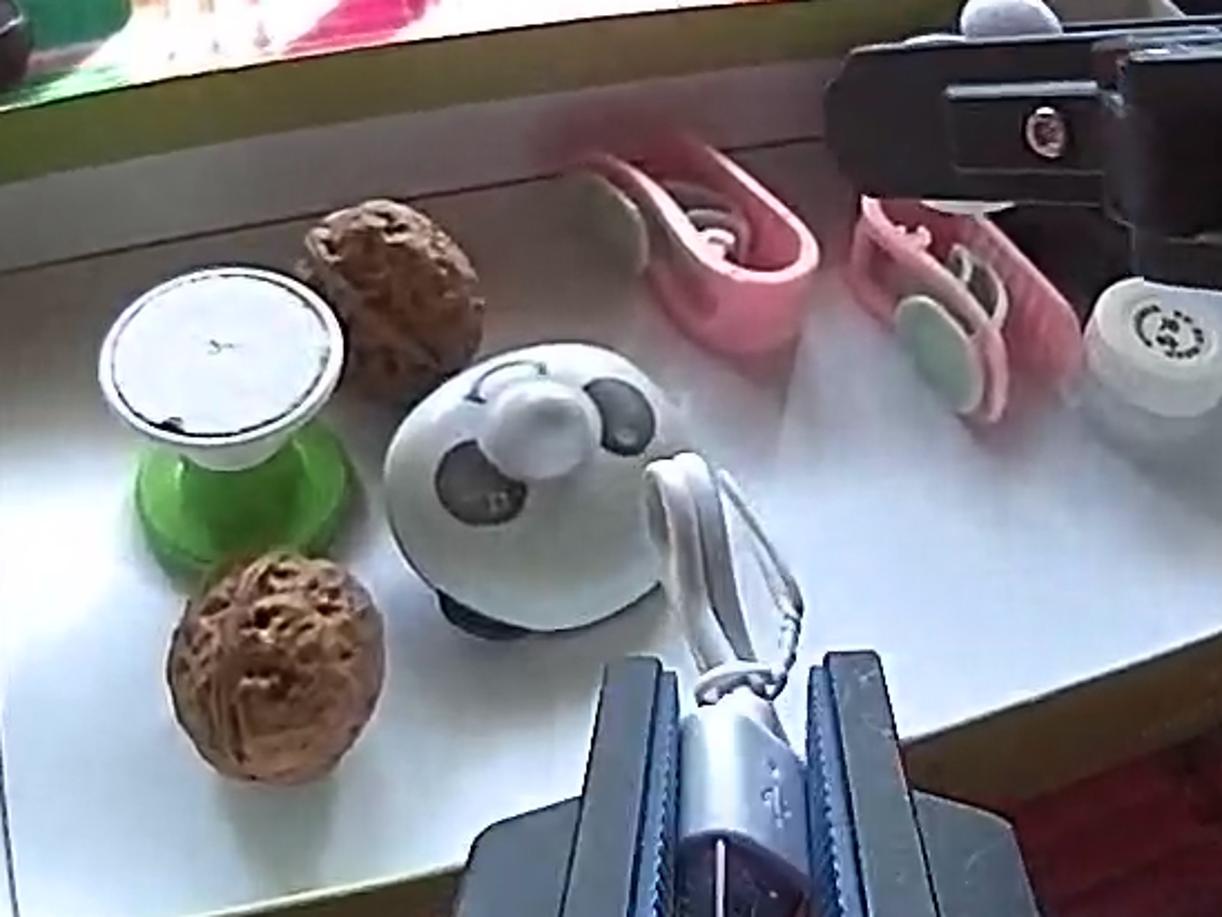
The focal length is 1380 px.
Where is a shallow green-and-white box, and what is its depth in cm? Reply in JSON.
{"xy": [1062, 596], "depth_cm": 20.7}
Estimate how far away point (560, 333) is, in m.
0.232
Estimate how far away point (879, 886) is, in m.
0.087
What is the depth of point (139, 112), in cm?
21.5
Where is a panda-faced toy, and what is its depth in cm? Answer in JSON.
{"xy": [516, 465], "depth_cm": 18.6}
